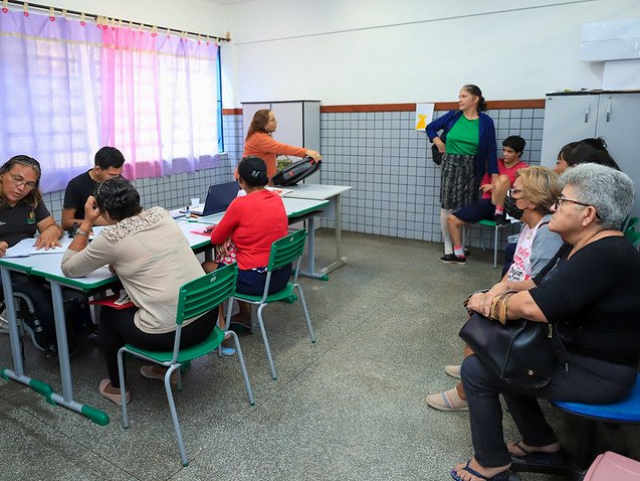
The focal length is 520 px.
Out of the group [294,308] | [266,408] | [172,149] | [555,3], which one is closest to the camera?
[266,408]

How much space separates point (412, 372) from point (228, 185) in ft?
6.17

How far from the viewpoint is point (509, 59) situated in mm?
4996

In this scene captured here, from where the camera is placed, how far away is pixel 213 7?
6.29m

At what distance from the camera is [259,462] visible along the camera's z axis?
2.19 m

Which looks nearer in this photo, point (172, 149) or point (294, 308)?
point (294, 308)

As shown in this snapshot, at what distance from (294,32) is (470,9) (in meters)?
2.05

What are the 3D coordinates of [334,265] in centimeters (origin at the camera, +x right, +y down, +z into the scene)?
(13, 23, 486)

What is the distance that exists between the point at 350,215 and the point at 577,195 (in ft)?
14.9

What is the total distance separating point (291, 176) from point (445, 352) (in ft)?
7.54

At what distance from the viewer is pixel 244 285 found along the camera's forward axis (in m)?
2.97

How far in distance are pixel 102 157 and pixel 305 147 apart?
304 centimetres

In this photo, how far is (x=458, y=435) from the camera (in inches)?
94.9

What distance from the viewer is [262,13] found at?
20.7 feet

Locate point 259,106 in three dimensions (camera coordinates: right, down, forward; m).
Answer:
(-0.72, -1.60, 6.19)

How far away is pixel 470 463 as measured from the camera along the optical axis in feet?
6.89

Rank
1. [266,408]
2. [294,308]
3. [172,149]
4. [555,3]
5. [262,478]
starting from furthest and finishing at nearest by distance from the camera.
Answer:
[172,149] > [555,3] > [294,308] > [266,408] > [262,478]

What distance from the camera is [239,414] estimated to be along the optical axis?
2540mm

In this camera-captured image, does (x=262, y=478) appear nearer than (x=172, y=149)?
Yes

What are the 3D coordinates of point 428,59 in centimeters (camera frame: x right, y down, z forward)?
(110, -184, 539)

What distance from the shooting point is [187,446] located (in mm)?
2282

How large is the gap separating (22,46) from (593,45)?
4837 mm

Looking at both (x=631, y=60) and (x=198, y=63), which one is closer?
(x=631, y=60)
